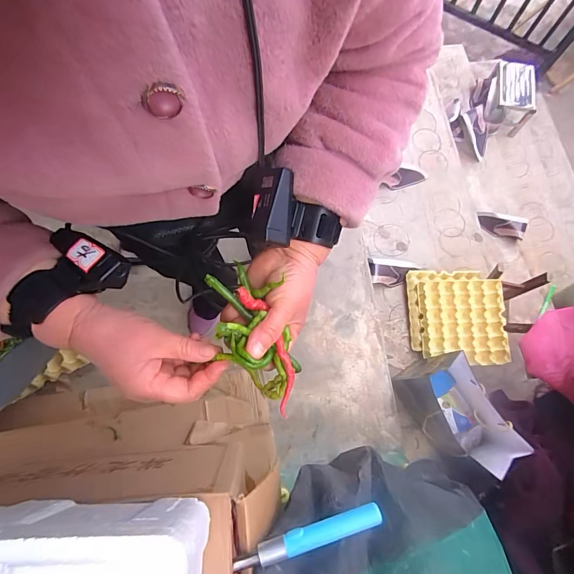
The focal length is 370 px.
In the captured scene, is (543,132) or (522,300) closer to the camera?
(522,300)

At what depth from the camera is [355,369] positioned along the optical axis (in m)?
1.175

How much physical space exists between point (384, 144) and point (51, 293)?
31.1 centimetres

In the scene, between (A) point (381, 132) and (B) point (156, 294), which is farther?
(B) point (156, 294)

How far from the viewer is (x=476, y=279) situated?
134.2 cm

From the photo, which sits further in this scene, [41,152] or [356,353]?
[356,353]

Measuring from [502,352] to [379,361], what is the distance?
43.9 centimetres

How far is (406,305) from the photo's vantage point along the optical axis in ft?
4.461

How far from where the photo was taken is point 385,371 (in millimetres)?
1190

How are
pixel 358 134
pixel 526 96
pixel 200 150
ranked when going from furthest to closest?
pixel 526 96 → pixel 358 134 → pixel 200 150

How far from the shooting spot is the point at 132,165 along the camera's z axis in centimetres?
23.4

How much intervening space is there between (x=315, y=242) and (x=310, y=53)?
152mm

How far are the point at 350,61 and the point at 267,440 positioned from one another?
103.7 cm

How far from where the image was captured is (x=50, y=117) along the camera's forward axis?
192 millimetres

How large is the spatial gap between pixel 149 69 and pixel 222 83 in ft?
0.182

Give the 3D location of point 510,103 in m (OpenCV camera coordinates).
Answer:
(1.198, -0.983, 1.960)

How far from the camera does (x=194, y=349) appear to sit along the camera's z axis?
0.328 meters

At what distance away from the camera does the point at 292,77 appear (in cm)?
25.6

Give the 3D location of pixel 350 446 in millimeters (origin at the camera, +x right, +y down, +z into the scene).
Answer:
(194, 487, 1117)

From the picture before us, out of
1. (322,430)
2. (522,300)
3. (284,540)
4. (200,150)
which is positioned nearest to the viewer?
(200,150)

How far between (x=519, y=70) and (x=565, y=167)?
60.8 centimetres

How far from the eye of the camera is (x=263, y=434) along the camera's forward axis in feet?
3.622

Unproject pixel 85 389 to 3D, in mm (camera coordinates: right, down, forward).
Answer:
(-614, 313, 1115)
